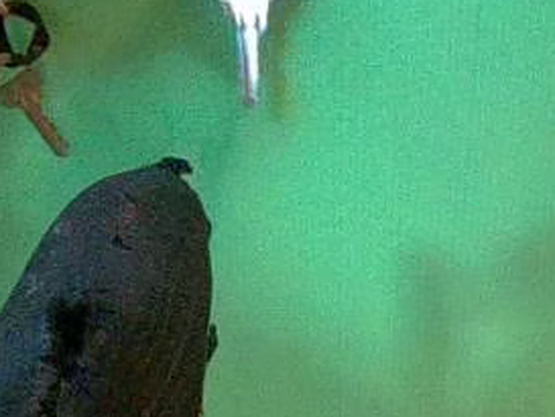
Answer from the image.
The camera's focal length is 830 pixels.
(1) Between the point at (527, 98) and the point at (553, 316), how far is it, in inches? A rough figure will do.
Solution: 3 in.
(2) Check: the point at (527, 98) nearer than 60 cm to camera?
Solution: Yes.
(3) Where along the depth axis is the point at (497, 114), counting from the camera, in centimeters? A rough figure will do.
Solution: 28 cm.
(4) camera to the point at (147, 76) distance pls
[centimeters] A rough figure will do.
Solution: 32 cm.
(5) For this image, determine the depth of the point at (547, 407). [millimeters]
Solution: 318 mm.
